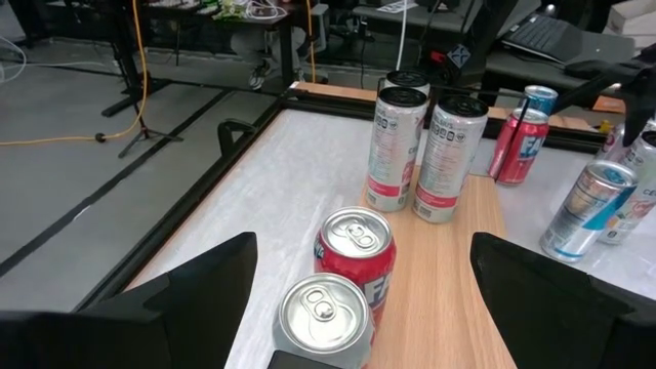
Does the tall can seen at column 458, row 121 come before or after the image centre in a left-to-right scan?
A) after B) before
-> A) after
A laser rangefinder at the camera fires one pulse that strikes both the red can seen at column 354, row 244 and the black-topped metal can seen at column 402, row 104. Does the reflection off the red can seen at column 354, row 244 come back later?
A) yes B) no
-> B) no
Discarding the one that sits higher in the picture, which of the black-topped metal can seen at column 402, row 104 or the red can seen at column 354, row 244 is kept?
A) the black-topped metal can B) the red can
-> B) the red can
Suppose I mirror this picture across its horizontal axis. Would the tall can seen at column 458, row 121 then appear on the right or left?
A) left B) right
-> B) right
